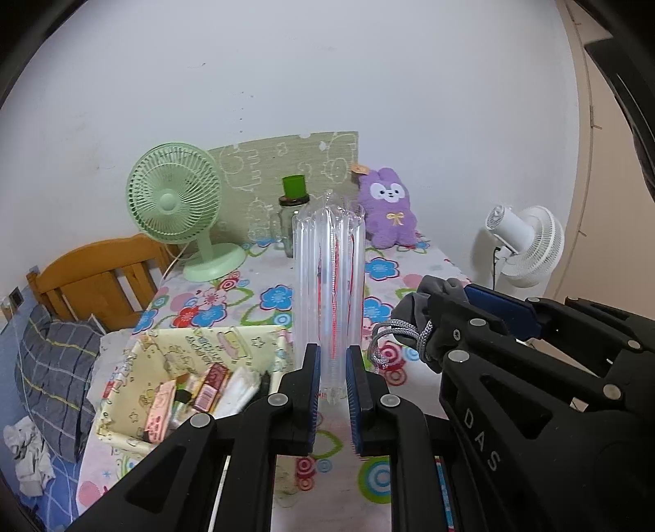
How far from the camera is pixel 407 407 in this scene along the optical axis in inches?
2.76

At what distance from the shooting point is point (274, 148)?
1.868 feet

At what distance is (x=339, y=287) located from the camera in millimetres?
127

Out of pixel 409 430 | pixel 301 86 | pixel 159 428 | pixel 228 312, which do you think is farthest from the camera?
pixel 301 86

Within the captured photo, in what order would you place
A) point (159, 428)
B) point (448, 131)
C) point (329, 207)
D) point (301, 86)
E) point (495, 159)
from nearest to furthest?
1. point (329, 207)
2. point (159, 428)
3. point (301, 86)
4. point (448, 131)
5. point (495, 159)

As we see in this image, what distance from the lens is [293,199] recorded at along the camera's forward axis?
52.2cm

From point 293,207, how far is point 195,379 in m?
0.401

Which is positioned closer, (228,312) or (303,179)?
(228,312)

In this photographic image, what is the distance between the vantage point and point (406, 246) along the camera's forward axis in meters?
0.607

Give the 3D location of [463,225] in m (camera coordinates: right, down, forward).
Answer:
(0.463, -0.211, 0.771)

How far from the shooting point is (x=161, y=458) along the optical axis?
4.5 centimetres

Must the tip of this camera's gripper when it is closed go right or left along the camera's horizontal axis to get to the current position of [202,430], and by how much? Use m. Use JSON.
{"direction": "left", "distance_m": 0.038}

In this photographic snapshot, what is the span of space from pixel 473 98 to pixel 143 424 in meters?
1.049

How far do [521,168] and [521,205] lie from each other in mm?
154

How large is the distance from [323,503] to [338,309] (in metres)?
0.208

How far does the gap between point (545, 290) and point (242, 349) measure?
4.773 feet

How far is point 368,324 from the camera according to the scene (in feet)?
1.282

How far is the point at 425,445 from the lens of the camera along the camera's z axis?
2.11 inches

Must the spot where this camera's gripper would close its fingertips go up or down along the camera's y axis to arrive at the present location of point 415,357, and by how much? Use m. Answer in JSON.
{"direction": "down", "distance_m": 0.064}

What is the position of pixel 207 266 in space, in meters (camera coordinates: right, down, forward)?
(-0.293, -0.046, 0.550)

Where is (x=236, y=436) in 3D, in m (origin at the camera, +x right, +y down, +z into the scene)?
(-0.026, 0.042, 0.058)

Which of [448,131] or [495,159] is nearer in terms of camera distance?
[448,131]

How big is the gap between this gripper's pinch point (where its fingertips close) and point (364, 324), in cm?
26.8

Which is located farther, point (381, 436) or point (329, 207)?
point (329, 207)

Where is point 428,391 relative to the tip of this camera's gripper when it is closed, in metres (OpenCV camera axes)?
(0.123, 0.097, 0.150)

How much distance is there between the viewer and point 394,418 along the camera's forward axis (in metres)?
0.068

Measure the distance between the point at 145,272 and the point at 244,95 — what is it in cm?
60.7
